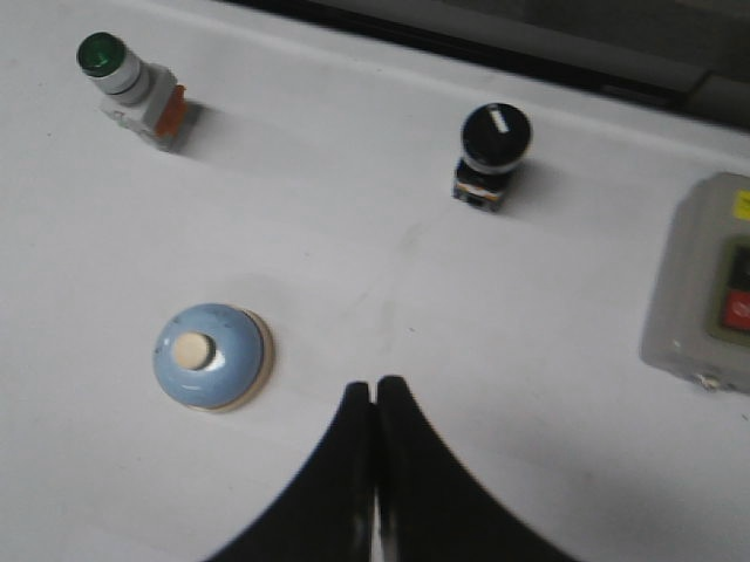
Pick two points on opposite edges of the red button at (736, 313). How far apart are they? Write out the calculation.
True size ≈ 1.8 cm
Opposite edges: (736, 289), (736, 328)
Size in pixels = 328 − 289 = 39 px
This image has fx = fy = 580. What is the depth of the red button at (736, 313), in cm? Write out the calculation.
Distance = focal length × true size ÷ size in pixels = 580 × 1.8 ÷ 39 = 26.8 cm
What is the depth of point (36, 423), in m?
0.339
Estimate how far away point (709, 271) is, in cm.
27.8
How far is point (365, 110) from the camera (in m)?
0.371
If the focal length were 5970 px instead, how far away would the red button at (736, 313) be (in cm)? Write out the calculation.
Distance = focal length × true size ÷ size in pixels = 5970 × 1.8 ÷ 39 = 275.5 cm
